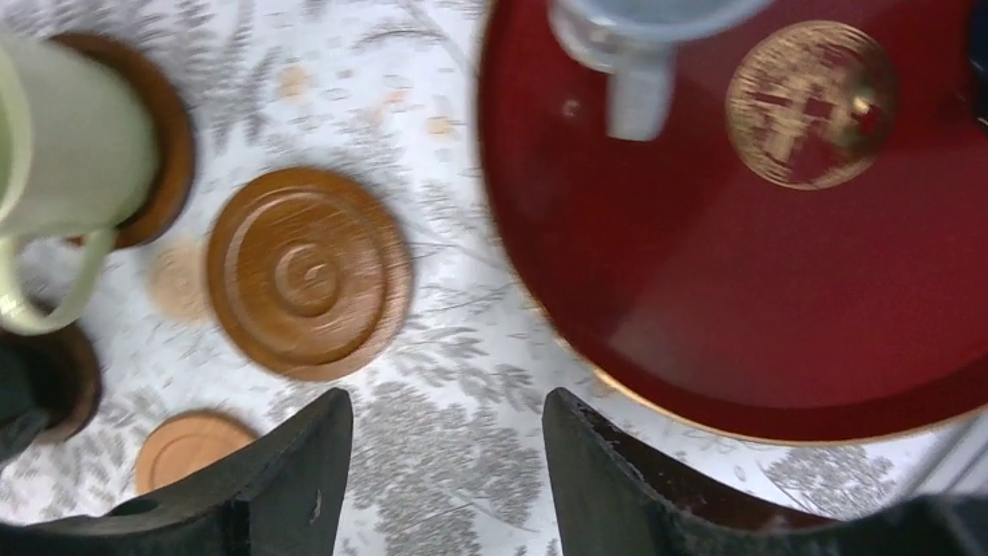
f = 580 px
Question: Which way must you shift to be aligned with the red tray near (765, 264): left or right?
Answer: I'm going with right.

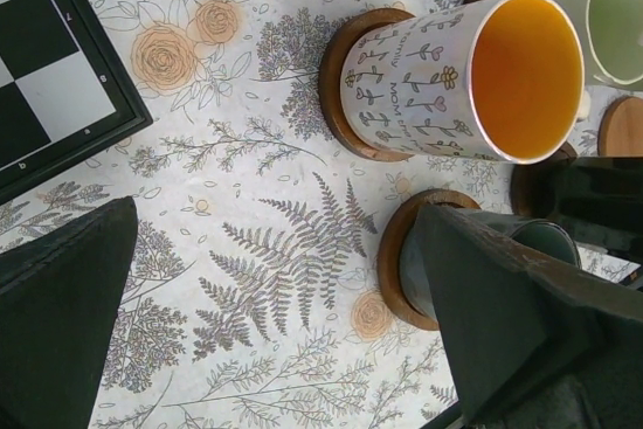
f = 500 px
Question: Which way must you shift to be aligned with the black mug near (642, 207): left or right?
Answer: I'm going with right.

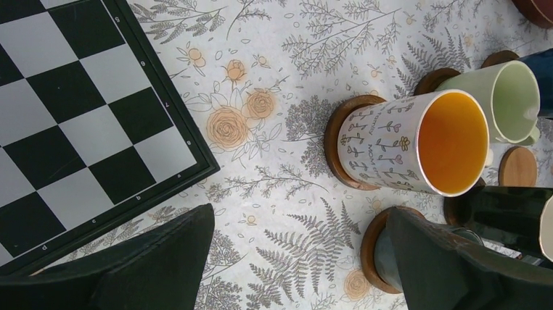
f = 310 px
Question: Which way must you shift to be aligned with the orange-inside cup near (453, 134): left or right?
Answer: I'm going with right.

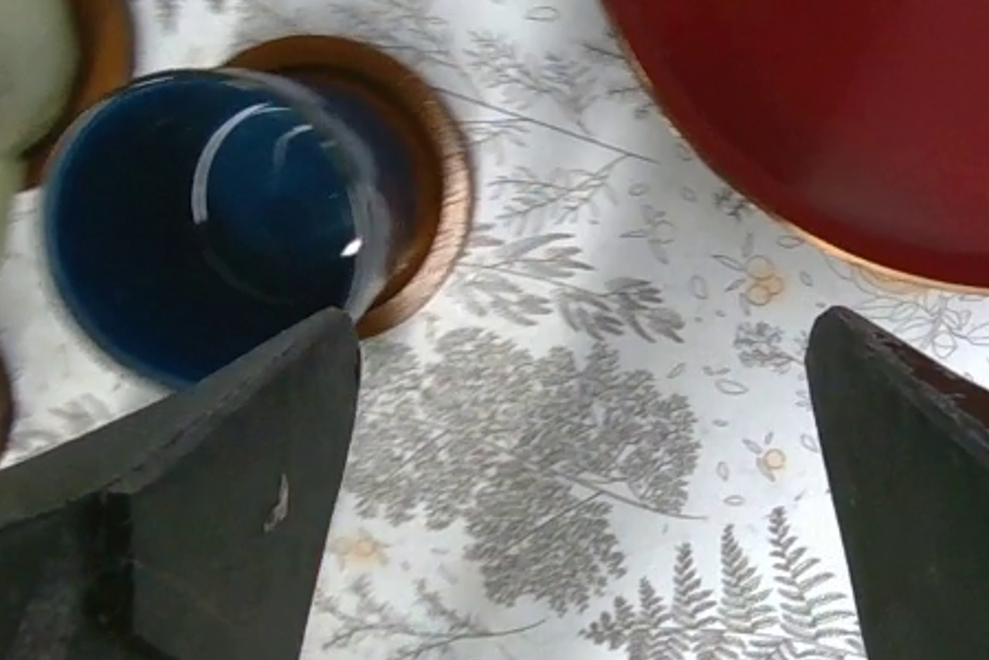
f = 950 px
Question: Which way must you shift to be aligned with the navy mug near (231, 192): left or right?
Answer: I'm going with left.

